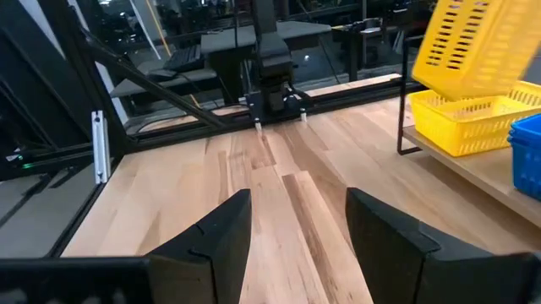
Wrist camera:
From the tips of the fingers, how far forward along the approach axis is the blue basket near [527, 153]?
approximately 5.8in
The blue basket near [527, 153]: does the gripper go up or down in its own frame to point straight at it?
down
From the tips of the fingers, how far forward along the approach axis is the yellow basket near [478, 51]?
approximately 9.7in
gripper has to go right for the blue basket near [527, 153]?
yes
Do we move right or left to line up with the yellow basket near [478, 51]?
right
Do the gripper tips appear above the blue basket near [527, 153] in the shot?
no
